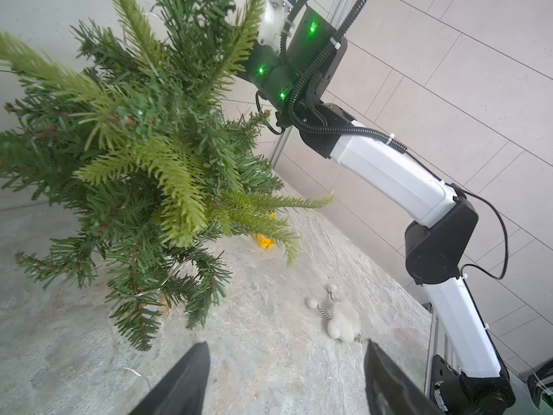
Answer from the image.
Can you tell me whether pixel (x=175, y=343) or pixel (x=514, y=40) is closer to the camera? pixel (x=175, y=343)
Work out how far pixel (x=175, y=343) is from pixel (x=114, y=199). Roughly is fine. 26 cm
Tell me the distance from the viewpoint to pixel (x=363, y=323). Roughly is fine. 52 cm
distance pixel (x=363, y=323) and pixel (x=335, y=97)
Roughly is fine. 63 cm
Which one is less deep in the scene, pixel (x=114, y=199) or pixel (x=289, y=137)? pixel (x=114, y=199)
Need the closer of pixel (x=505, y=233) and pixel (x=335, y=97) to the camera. pixel (x=505, y=233)
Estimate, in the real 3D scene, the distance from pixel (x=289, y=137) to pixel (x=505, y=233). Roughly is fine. 70 cm
